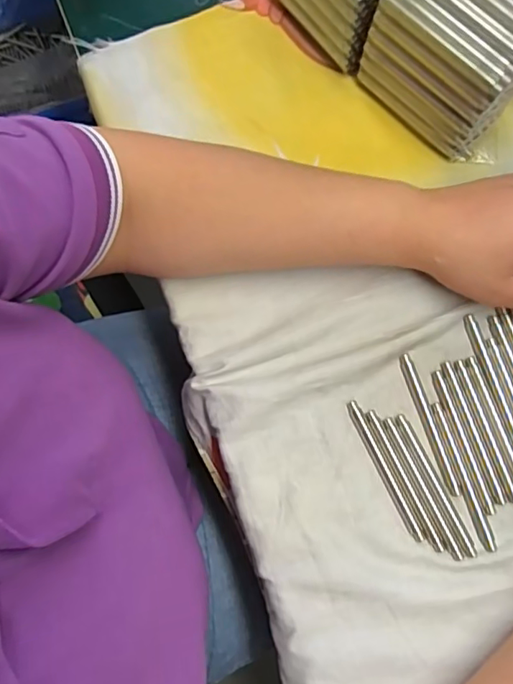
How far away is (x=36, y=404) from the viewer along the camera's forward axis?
266 millimetres

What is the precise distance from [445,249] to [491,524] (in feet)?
0.570

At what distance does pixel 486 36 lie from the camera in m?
0.314

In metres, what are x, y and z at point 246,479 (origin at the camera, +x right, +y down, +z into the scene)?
(-0.006, 0.088, 0.344)

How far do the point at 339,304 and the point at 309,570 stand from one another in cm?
17.0

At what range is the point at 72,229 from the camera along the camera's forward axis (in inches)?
11.15

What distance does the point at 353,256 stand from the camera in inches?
13.51

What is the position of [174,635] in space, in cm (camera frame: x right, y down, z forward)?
(-4.3, 15.5, 28.7)

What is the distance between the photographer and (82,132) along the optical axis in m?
0.300

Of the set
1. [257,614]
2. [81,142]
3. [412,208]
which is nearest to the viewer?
[81,142]

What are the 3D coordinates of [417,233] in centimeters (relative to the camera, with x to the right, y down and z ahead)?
(9.8, -6.6, 32.5)

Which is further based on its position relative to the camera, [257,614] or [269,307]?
[257,614]

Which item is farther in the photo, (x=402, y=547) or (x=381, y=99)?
(x=381, y=99)

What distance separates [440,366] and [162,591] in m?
0.218

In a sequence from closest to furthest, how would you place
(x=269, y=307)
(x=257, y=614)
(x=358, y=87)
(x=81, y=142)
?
1. (x=81, y=142)
2. (x=269, y=307)
3. (x=358, y=87)
4. (x=257, y=614)

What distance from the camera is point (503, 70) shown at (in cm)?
31.3

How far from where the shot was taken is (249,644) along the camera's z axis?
0.491 meters

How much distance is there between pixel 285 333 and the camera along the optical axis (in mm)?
358

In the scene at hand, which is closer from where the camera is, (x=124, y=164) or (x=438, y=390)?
(x=124, y=164)

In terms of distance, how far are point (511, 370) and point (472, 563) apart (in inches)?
4.92

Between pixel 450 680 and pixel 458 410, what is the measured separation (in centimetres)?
15.9

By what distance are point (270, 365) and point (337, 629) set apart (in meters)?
0.165

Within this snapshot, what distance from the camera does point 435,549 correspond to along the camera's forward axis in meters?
0.332
